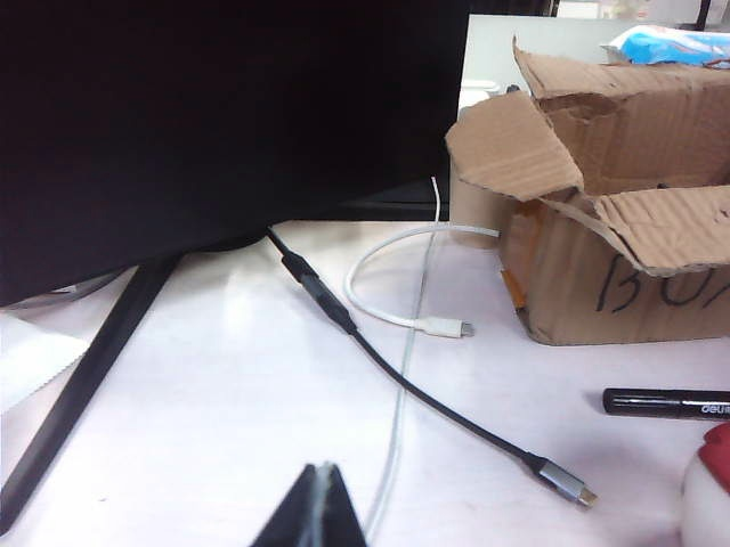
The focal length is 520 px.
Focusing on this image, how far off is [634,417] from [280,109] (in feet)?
0.931

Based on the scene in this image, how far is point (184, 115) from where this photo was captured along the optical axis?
0.301m

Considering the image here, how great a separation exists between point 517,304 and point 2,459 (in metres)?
0.317

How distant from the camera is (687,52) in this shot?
0.418 m

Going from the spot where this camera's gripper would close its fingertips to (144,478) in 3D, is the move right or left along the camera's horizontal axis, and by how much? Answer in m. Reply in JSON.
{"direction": "left", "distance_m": 0.106}

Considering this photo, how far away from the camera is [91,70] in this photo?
10.39 inches

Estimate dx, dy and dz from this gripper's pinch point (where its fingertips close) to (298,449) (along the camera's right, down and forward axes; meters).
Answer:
(-0.031, 0.055, 0.180)

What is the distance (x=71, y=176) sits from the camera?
11.22 inches

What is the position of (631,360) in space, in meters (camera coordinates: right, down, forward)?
(0.168, 0.056, 0.341)

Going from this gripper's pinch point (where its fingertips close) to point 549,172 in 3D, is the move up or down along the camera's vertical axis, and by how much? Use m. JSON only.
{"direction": "up", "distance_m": 0.091}

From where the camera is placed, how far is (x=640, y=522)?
244mm

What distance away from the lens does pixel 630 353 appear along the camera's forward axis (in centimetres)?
34.6

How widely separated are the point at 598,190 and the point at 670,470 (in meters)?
0.194

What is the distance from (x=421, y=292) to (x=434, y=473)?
0.526ft

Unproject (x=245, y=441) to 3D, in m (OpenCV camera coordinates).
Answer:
(-0.069, 0.090, 0.279)

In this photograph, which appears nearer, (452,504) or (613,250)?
(452,504)

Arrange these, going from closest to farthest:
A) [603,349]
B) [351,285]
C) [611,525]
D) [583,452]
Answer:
[611,525] → [583,452] → [603,349] → [351,285]

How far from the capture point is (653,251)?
230 mm

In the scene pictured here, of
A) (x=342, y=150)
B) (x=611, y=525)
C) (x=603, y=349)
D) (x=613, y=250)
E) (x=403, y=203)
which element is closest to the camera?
(x=611, y=525)

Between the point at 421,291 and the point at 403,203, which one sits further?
the point at 403,203

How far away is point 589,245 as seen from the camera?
30.3cm

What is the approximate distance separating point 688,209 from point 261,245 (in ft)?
1.061

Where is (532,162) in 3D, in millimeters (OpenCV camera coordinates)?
(85, -61, 279)

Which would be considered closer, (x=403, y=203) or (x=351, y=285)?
(x=351, y=285)

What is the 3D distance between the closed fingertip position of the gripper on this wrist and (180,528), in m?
0.181

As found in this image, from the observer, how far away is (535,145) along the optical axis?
286mm

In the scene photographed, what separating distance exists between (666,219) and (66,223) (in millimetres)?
317
